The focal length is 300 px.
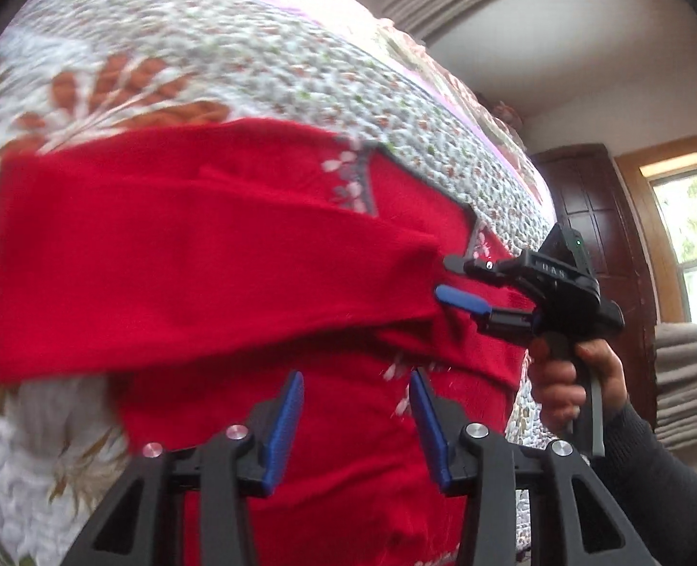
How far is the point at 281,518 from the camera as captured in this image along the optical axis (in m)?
0.17

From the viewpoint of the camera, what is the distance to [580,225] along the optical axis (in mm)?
1103

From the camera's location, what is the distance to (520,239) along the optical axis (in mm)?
414

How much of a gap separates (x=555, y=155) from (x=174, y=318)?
1883mm

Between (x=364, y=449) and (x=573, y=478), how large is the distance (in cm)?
19.3

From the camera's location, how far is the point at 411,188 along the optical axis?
29.3cm

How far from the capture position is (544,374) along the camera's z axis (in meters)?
0.20

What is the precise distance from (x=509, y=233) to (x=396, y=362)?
0.966ft

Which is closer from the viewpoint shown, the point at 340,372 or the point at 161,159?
the point at 161,159

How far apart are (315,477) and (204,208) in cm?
21.2

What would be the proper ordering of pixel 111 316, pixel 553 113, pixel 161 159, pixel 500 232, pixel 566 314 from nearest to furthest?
pixel 111 316 → pixel 161 159 → pixel 566 314 → pixel 500 232 → pixel 553 113

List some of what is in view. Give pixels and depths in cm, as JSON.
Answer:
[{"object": "quilted bedspread", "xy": [242, 73], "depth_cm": 20.4}]

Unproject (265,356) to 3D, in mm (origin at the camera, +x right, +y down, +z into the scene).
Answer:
(-57, 49, 191)

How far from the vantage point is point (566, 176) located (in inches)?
48.08

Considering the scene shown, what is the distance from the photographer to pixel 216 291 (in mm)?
174

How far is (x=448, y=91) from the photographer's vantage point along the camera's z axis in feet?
3.15

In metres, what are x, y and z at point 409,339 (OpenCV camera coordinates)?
(0.055, 0.050, 0.256)

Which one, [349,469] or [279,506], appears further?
[349,469]
